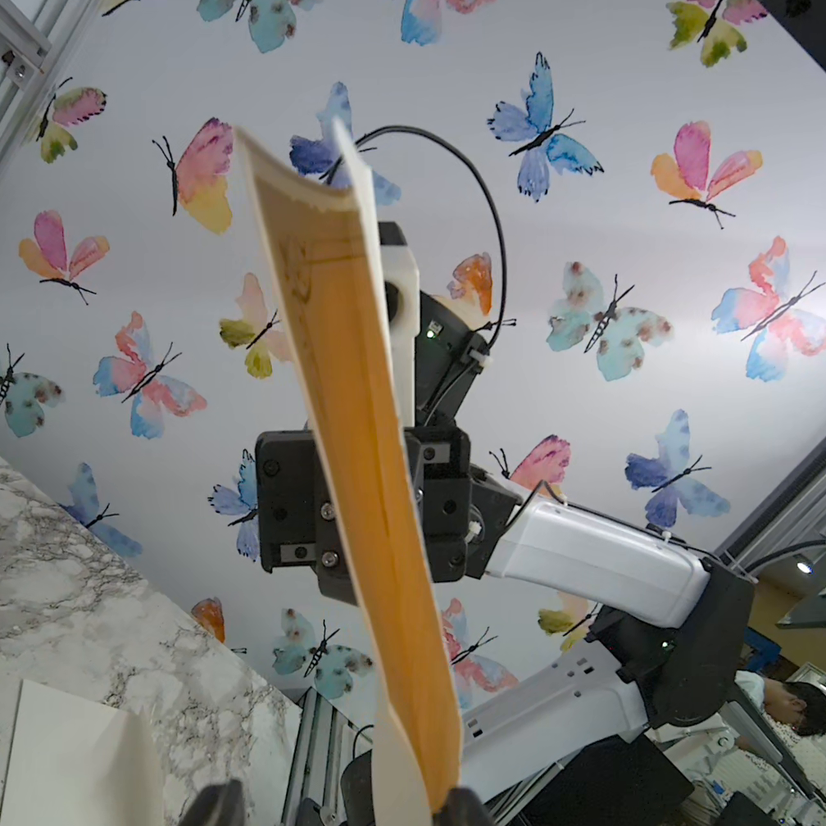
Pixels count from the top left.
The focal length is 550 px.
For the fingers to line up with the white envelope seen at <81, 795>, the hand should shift 7.8 inches to the left.
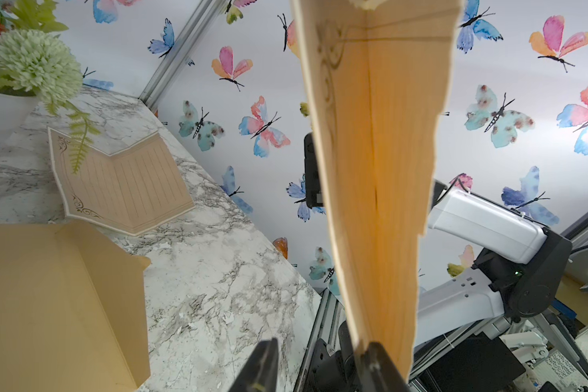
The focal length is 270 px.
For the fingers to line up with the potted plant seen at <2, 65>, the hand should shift 11.7 inches to the left.
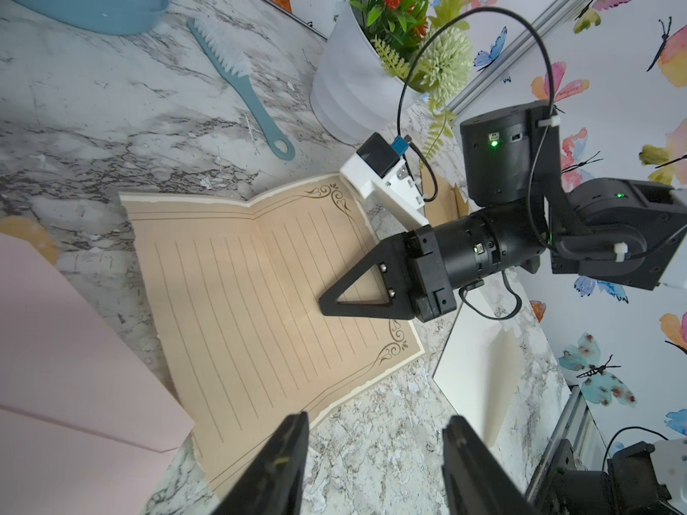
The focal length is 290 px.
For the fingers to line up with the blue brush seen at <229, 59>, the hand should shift 5.9 inches to the left.
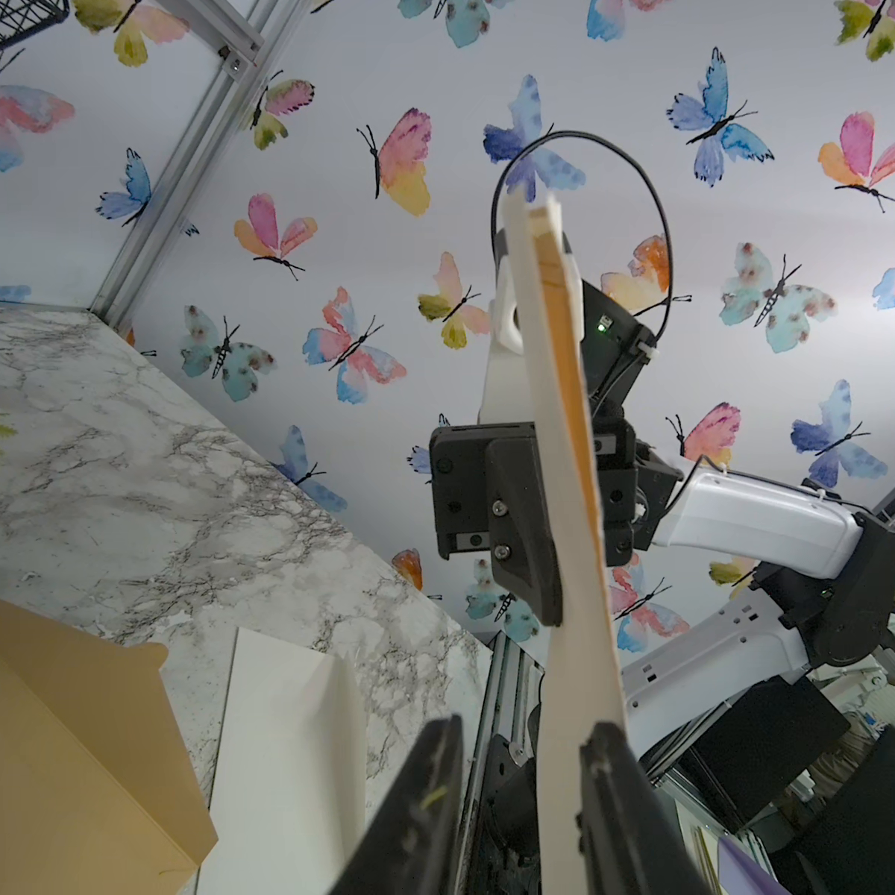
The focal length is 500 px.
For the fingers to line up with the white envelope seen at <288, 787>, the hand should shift 7.1 inches to the left.
